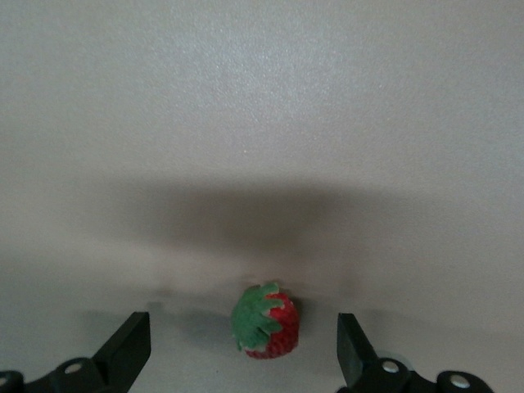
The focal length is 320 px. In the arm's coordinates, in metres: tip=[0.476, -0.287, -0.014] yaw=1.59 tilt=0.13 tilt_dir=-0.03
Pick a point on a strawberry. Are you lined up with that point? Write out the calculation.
Strawberry: at (264, 317)
Spot straight below the gripper: (244, 320)
Gap right in the image ≈ 0.011 m
Gap up in the image ≈ 0.020 m
Image right, in the arm's axes = (cos(yaw), sin(yaw)) = (cos(1.59), sin(1.59)) = (-0.019, 1.000)
Image up, in the arm's axes = (-sin(yaw), cos(yaw)) = (-1.000, -0.019)
Move = gap right × image right + gap up × image up = 0.011 × (-0.019, 1.000) + 0.020 × (-1.000, -0.019) = (-0.020, 0.011) m
Goal = tip + move = (0.476, -0.287) + (-0.020, 0.011) = (0.456, -0.276) m
Distance to move = √((-0.020)² + 0.011²) = 0.023 m
Lined up (within 0.02 m)? 0.023 ≥ 0.02, so no
